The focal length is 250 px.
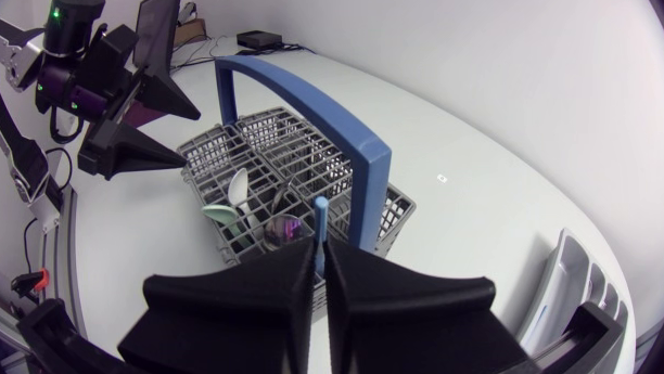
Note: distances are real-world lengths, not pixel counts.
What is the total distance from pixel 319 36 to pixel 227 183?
33.08 inches

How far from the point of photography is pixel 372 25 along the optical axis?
0.633 m

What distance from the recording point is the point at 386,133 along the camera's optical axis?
49.3cm

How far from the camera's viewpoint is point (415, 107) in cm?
59.2

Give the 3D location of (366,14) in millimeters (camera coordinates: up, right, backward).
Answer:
(532, 111, -624)

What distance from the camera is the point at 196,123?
49.1 centimetres

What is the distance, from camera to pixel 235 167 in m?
0.222

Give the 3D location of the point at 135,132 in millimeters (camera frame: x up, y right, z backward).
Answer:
(44, -165, -155)

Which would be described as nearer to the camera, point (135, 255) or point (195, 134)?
point (135, 255)

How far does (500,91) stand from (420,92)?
24.4 cm

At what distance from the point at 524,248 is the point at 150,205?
617mm

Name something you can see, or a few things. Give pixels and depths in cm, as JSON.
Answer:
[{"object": "utensil", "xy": [321, 216], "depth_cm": 9.6}]

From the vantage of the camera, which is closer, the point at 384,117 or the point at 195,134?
the point at 195,134

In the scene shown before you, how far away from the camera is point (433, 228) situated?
33.5cm

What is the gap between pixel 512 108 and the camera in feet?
1.502

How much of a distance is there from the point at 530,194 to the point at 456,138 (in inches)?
8.50

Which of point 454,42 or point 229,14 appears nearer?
point 454,42

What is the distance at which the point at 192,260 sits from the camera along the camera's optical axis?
271 millimetres
